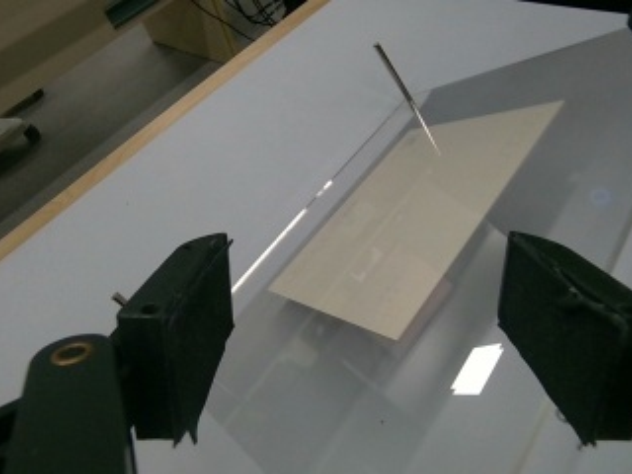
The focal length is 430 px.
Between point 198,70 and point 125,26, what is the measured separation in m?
0.407

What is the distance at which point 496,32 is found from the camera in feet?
1.534

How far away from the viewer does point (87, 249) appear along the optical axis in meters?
0.391

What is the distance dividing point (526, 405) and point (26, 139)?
1.941 meters

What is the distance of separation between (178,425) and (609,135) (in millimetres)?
403

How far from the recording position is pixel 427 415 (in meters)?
0.250

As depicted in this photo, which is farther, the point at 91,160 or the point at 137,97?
the point at 137,97

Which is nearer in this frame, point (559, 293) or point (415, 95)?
point (559, 293)

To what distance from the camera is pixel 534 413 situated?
240 mm

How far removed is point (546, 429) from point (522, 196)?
172mm

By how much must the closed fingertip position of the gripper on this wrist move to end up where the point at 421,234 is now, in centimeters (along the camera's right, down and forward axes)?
(5.5, -0.8, 15.6)

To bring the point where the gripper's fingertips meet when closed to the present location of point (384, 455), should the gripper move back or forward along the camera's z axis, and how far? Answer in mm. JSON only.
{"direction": "forward", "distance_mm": 130}

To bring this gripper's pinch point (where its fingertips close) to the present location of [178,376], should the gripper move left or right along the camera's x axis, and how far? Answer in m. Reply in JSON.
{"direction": "left", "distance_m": 0.034}

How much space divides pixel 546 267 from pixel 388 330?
0.150 metres

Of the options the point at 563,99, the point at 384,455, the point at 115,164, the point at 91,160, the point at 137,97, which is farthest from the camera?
the point at 137,97

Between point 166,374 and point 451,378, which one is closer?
point 166,374

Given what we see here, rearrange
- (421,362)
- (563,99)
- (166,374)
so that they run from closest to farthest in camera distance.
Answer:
(166,374)
(421,362)
(563,99)

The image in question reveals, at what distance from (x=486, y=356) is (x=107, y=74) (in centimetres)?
207.2

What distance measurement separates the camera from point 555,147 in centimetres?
35.3

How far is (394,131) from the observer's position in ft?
1.326

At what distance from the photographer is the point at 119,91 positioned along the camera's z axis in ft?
5.786

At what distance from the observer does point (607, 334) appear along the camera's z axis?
2.57 inches

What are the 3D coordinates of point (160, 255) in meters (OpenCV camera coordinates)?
(-0.133, 0.016, 0.368)

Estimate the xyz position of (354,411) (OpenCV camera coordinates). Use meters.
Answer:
(0.023, 0.106, 0.260)

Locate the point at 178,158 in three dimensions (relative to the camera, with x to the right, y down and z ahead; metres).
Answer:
(-0.142, -0.081, 0.444)

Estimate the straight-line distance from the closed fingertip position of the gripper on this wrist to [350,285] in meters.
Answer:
0.149

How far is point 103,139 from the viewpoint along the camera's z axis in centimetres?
157.3
